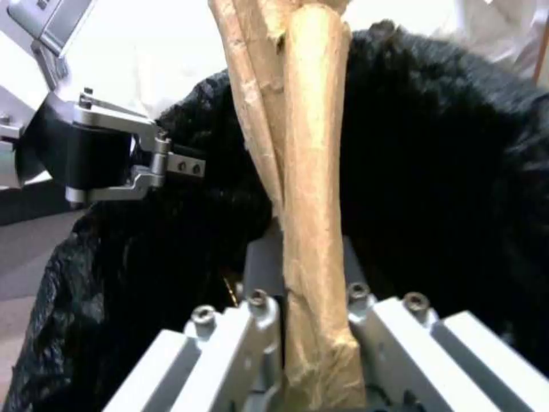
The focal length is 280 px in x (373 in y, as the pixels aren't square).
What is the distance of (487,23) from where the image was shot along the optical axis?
25.41 inches

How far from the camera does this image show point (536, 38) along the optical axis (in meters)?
0.72

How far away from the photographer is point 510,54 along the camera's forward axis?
0.66 metres

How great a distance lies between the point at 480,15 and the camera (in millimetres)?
629

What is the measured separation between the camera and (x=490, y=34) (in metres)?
0.66

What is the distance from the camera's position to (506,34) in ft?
2.15

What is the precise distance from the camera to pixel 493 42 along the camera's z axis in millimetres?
667

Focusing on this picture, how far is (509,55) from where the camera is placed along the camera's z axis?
26.12 inches
